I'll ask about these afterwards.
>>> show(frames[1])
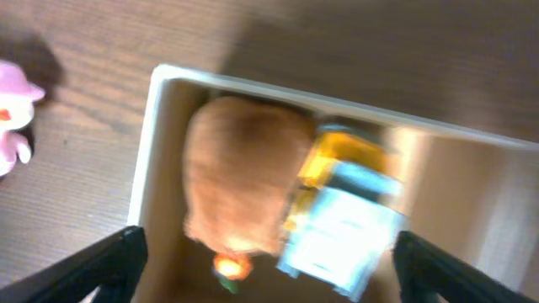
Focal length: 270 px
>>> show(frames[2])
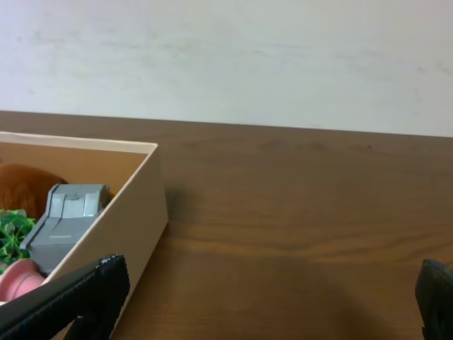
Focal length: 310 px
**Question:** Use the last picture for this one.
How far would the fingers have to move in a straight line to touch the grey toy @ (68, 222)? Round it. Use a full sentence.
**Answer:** The distance from the fingertips to the grey toy @ (68, 222) is 24 centimetres.

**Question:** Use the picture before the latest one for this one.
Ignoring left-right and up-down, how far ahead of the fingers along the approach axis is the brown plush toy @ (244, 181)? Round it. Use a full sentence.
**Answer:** Only counting the approach direction, the brown plush toy @ (244, 181) is forward of the fingertip plane by 6 centimetres.

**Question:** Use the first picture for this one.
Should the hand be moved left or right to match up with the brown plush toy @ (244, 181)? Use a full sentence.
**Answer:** The brown plush toy @ (244, 181) is positioned to the gripper's left.

